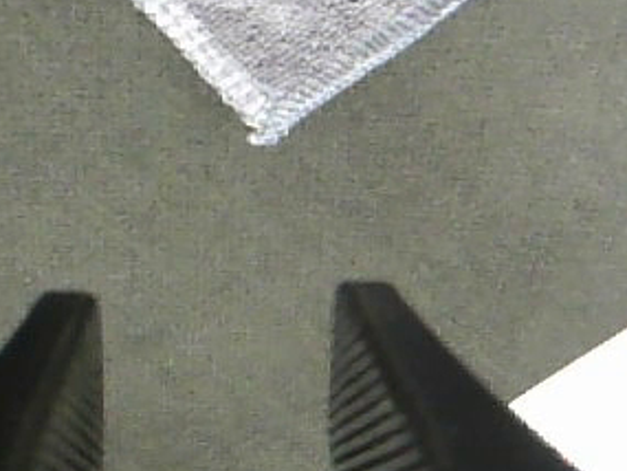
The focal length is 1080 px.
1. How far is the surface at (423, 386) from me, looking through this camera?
9.7 cm
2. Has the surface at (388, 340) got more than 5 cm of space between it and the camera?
yes
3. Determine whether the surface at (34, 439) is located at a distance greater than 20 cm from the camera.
no
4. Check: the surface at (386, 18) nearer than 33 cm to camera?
yes
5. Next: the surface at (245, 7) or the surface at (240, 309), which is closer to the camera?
the surface at (245, 7)
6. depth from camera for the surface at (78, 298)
11.4 cm
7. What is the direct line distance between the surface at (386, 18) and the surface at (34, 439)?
12.7 cm
